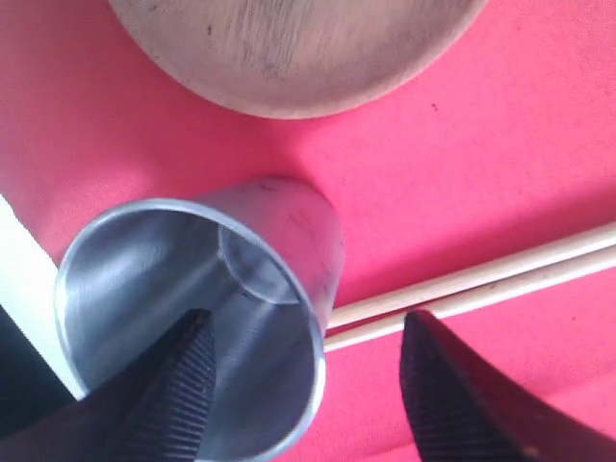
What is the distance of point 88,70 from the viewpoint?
0.652 feet

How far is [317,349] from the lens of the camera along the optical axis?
4.51 inches

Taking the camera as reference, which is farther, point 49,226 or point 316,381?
point 49,226

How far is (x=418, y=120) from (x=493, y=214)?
43mm

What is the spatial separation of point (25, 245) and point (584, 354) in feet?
0.829

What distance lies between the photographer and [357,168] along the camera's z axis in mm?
179

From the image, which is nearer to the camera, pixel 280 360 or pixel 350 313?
pixel 280 360

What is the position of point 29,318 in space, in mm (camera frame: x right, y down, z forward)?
(-147, 56, 255)

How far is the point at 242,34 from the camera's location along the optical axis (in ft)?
0.565

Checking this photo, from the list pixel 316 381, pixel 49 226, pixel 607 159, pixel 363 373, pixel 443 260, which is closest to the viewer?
pixel 316 381

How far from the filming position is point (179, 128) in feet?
0.641

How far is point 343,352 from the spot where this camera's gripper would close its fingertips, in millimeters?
87

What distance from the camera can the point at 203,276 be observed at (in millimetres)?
193

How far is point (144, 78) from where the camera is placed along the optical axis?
0.193m

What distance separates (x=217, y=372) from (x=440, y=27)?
13.3cm

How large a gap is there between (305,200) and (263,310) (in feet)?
0.195

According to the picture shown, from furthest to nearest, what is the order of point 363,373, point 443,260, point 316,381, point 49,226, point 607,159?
point 49,226, point 363,373, point 443,260, point 607,159, point 316,381

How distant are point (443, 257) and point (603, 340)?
62 mm

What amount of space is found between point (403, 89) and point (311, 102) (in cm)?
3.3

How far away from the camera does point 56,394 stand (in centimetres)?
26.7

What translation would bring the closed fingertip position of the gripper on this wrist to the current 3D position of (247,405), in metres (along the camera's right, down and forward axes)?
(-0.019, 0.026, 0.026)

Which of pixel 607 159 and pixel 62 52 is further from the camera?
pixel 62 52

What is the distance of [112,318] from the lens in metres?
0.148

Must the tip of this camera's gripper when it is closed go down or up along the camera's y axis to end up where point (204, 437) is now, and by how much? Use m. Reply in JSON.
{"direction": "down", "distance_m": 0.031}

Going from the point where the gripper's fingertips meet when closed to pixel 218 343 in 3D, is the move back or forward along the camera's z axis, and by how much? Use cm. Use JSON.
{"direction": "forward", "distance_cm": 5.4}

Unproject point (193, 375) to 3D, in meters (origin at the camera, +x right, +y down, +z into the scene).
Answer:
(-0.023, 0.034, 0.099)

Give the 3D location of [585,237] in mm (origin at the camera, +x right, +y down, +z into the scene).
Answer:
(94, 8, 161)
